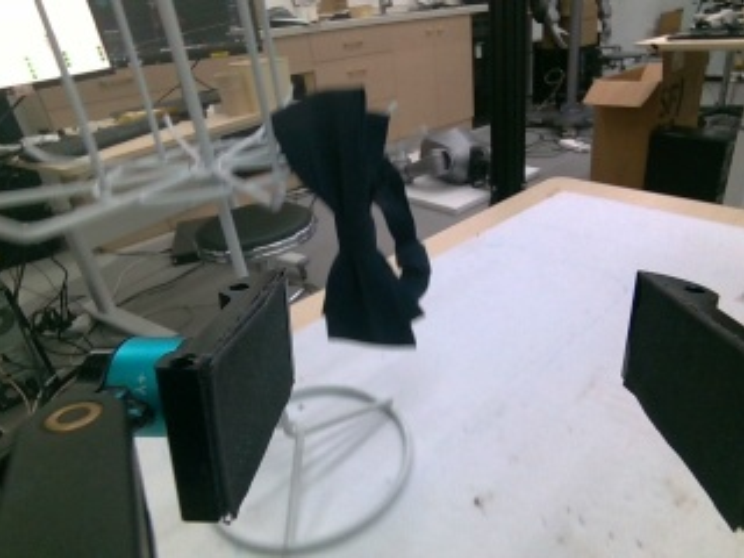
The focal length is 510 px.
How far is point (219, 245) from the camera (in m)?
1.267
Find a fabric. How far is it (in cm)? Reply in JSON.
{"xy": [328, 133], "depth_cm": 20.4}
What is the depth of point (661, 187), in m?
2.163
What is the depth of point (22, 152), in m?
1.287
